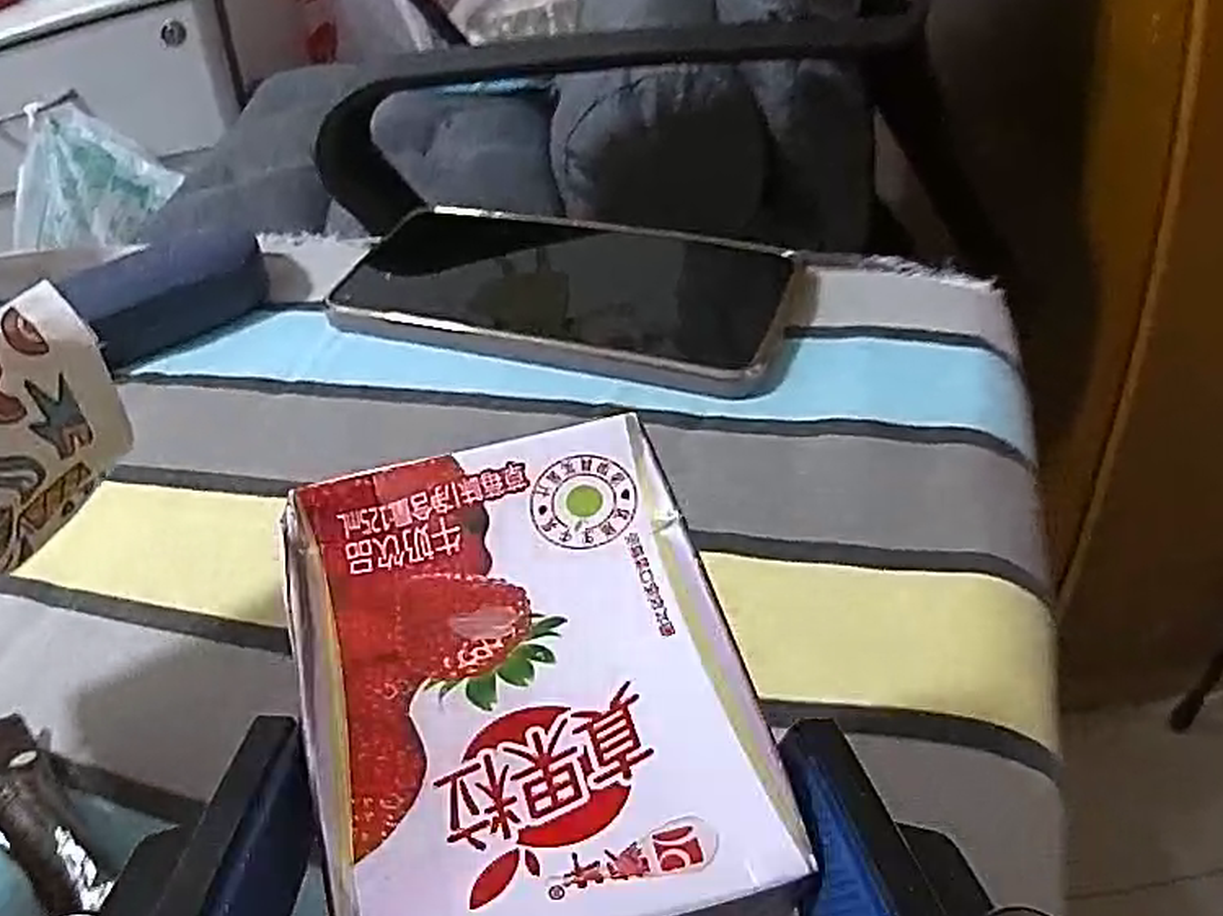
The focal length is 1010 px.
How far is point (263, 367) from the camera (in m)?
0.339
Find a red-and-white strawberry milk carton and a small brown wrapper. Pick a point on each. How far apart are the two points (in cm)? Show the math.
Red-and-white strawberry milk carton: at (543, 719), depth ≈ 10.9 cm
Small brown wrapper: at (30, 809), depth ≈ 19.8 cm
Offset across the image ≈ 12.3 cm
Depth offset = 19.8 - 10.9 = 8.9 cm
Total distance = sqrt(offset across the image^2 + depth offset^2) = sqrt(12.3^2 + 8.9^2) = 15.2 cm
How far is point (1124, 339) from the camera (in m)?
0.518
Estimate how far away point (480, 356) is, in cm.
32.7
